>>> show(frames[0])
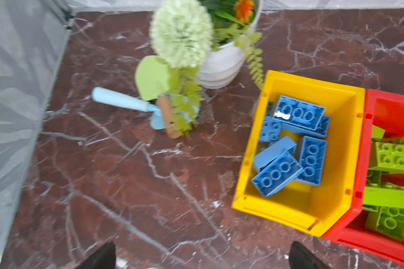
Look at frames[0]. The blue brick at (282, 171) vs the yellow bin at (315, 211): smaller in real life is the blue brick.
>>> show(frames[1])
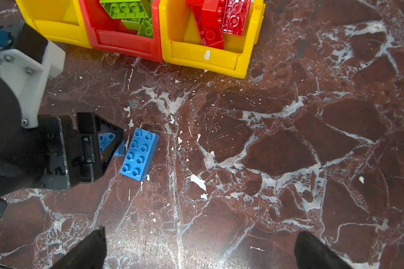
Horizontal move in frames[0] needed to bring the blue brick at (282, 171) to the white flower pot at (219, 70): left.
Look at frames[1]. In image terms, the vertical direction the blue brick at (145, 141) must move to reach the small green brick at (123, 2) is up.
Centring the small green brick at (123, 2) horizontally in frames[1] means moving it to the right.
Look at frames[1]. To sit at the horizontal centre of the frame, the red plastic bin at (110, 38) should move right.
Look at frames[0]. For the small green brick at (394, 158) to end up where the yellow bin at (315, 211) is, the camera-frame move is 9.0 centimetres left, 7.0 centimetres down and 1.8 centimetres forward.
